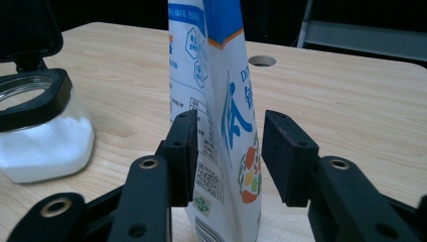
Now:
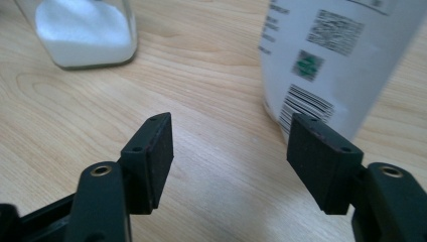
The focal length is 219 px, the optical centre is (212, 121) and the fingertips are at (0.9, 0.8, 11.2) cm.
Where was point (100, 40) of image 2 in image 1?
[51, 158]
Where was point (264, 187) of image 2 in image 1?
out of view
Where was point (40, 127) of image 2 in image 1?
out of view
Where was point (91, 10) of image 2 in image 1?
[46, 130]
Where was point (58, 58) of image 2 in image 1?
[15, 178]
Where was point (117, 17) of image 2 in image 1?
[71, 132]
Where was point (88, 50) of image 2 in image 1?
[40, 170]
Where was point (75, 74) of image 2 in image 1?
[29, 188]
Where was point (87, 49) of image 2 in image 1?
[39, 169]
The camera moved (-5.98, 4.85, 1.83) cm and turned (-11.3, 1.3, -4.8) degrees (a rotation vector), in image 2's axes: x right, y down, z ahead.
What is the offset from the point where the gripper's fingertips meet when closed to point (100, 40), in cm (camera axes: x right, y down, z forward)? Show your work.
Match in image 1: (51, 158)
Lens distortion: small
With the camera's turn undone = (51, 158) rotated by (11.3, -1.3, 4.8) degrees = (44, 101)
Shift in y = 101 − 40 = 61 px
Pixels from centre = 101 − 121 = -20 px
Depth = (focal length × move down − pixels from centre × move ahead) ÷ shift = (219 × 4.85 − (-20) × 1.83) ÷ 61 = (1062.15 − (-36.6)) ÷ 61 = 1098.75 ÷ 61 = 18.0 cm
Right of the camera ≈ -9.3 cm
Down from the camera ≈ -6.8 cm
Offset = (right, down, depth) − fingertips = (-9.3, -6.8, 18.0) − (0.9, 0.8, 11.2) = (-10.2, -7.6, 6.8) cm
Is that point where the fingertips would close? no
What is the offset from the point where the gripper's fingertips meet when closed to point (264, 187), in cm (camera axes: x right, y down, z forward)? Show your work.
Match in image 1: out of view, so can't triangulate
Depth by eye ≈ 12.9 cm
Right of the camera = (x − centre x) × depth ÷ focal length = (264 − 212) × 12.9 ÷ 219 = 3.1 cm
Down from the camera = (y − centre y) × depth ÷ focal length = (187 − 121) × 12.9 ÷ 219 = 3.9 cm
Offset = (right, down, depth) − fingertips = (3.1, 3.9, 12.9) − (0.9, 0.8, 11.2) = (2.2, 3.1, 1.7) cm
Is that point where the fingertips would close? no
